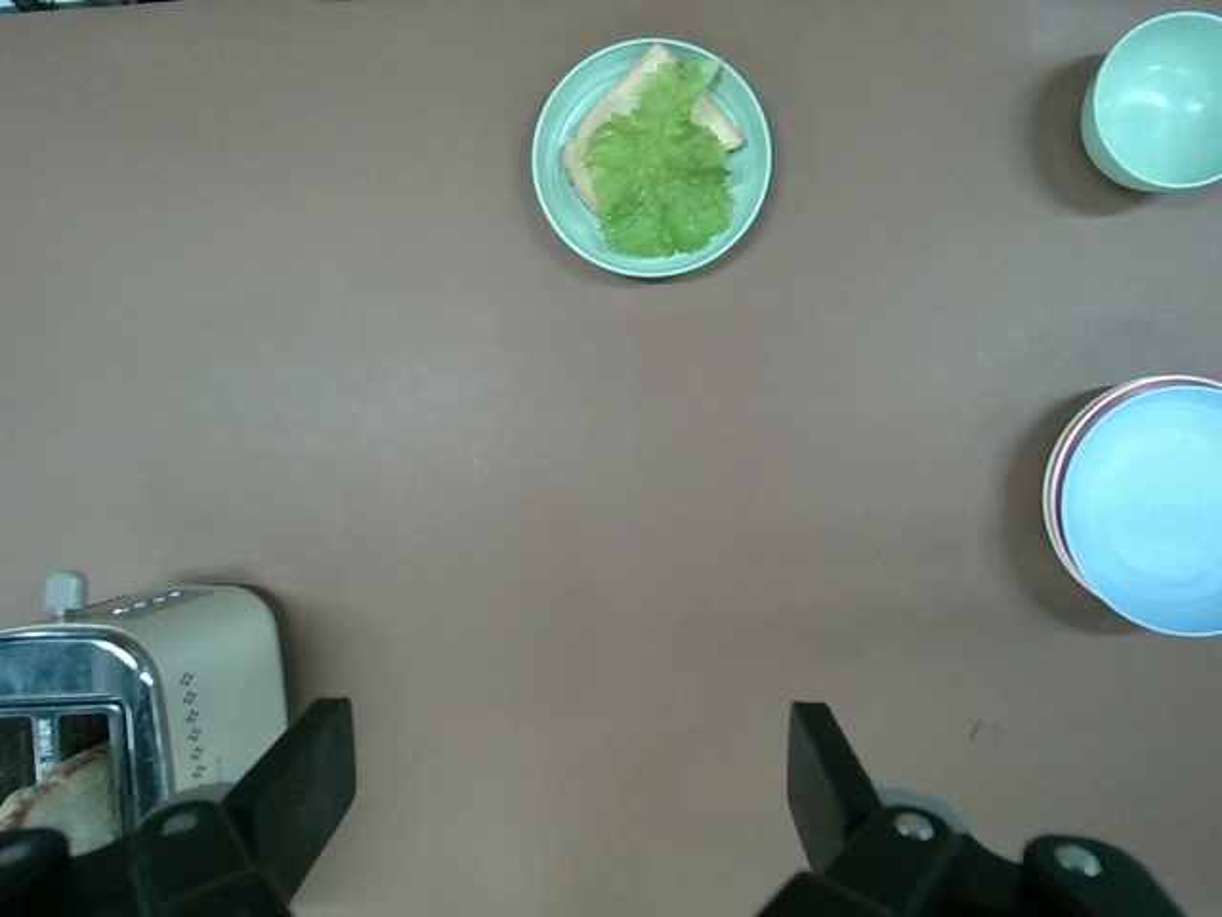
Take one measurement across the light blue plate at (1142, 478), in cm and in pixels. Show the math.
Actual size ≈ 18.9 cm
Edges: (1141, 394), (1141, 625)
Size in pixels = 625 - 394 = 231 px
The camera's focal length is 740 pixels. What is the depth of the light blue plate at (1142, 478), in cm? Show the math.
Distance = focal length · actual size / size in pixels = 740 · 18.9 / 231 = 60.5 cm
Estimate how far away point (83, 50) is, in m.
0.650
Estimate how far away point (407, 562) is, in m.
0.649
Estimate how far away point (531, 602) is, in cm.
64.5
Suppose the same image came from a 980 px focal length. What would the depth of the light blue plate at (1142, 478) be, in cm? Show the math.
Distance = focal length · actual size / size in pixels = 980 · 18.9 / 231 = 80.2 cm
